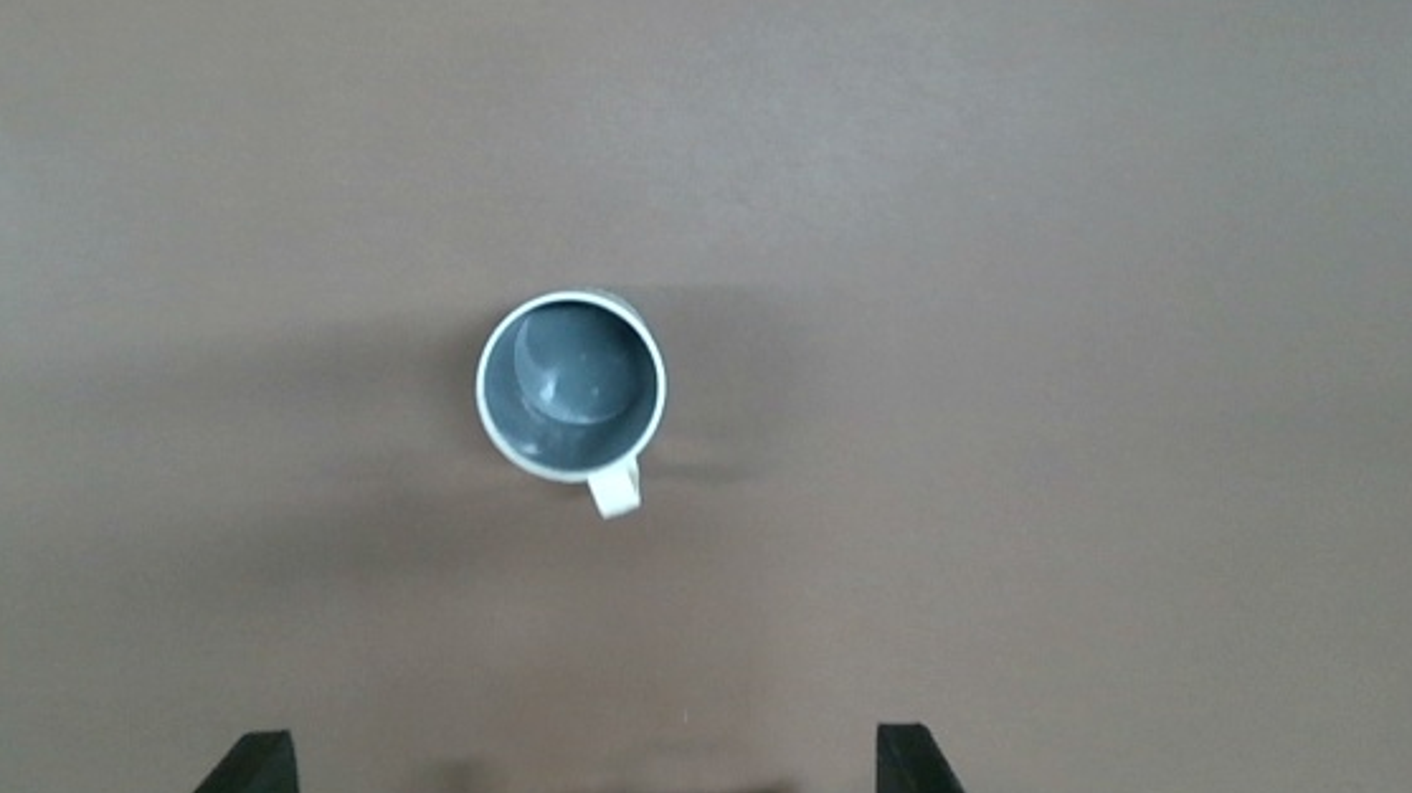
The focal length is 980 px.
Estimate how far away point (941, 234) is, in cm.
51.0
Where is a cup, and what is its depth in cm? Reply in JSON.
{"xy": [571, 368], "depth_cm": 51.9}
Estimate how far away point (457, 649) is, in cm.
54.7
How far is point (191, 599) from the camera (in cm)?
54.1
